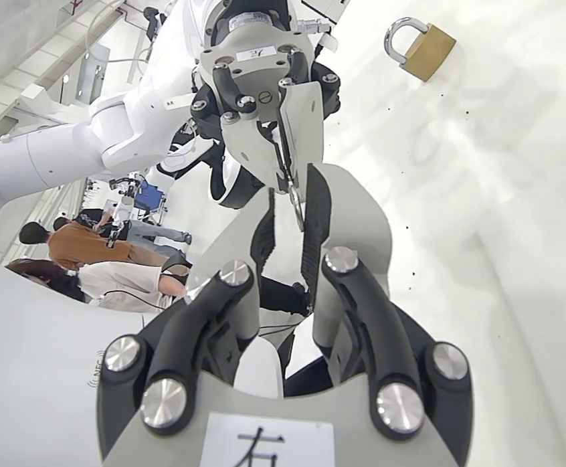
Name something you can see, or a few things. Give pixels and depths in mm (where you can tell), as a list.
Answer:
- brass padlock (426,50): 273 mm
- small silver key (296,199)

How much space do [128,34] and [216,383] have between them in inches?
238.22

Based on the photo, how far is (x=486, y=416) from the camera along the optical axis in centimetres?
19.5

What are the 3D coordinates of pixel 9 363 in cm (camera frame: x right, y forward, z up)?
(-27.2, 30.9, -13.2)

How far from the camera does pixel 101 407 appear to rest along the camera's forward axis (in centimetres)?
6.5

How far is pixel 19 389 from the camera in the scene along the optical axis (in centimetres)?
30.8

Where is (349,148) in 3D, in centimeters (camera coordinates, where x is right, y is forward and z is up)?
(8.4, 38.8, 10.5)

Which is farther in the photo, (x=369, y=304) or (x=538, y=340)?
(x=538, y=340)

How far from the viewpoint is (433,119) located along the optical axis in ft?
0.907

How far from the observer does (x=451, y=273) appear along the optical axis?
0.234 m

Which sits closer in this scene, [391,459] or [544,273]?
[391,459]

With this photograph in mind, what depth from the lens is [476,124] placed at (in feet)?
0.778

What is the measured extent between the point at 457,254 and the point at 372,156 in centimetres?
15.1

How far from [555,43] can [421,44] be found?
105 mm

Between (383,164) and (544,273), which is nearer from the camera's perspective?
(544,273)

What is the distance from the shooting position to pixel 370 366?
69 mm

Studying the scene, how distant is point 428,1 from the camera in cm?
31.2

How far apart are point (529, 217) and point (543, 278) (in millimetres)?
37
